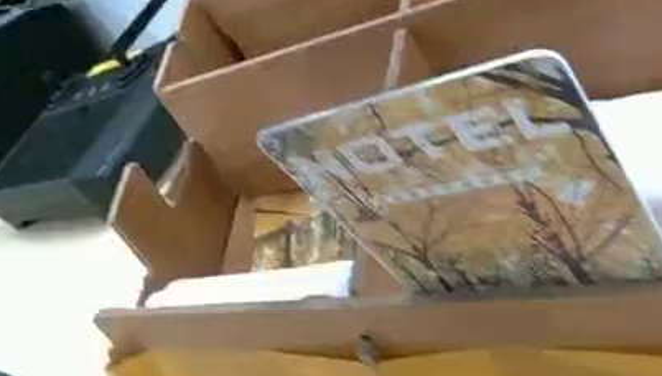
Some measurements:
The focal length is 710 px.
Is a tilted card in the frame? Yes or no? yes
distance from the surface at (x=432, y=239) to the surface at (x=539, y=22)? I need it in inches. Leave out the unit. 2.9
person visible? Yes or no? no
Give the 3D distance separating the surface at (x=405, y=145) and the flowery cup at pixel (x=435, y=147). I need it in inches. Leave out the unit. not in this picture
